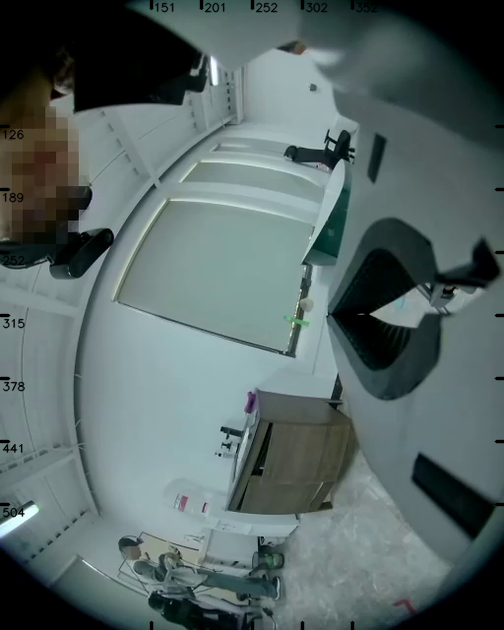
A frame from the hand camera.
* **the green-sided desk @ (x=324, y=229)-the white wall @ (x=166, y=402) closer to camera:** the green-sided desk
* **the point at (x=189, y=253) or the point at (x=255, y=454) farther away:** the point at (x=189, y=253)
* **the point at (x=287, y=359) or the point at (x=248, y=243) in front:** the point at (x=287, y=359)
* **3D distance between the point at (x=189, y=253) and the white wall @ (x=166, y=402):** 151.1 cm
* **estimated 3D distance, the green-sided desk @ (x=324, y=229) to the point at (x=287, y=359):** 97.0 cm
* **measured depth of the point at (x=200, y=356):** 117.0 cm
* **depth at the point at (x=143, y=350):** 116.1 cm
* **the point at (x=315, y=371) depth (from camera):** 117.3 cm
